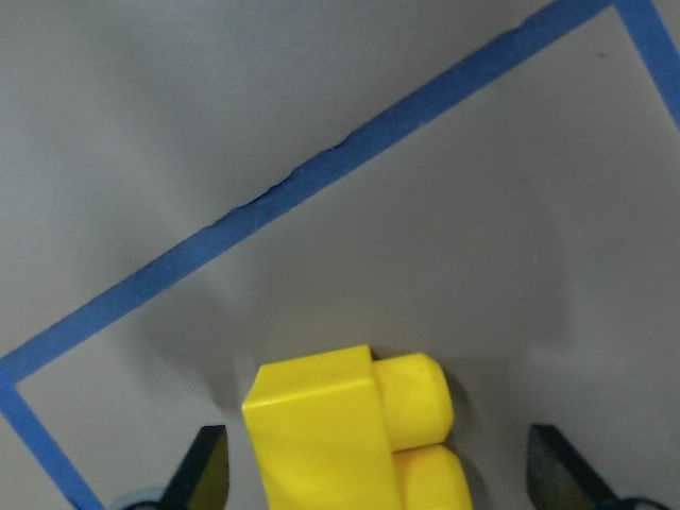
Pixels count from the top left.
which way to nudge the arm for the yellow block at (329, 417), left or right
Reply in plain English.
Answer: Measured against the claw, the yellow block at (329, 417) lies left.
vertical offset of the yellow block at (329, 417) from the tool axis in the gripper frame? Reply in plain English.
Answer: The up/down offset of the yellow block at (329, 417) from the tool axis, in the gripper frame, is 1.6 cm up.
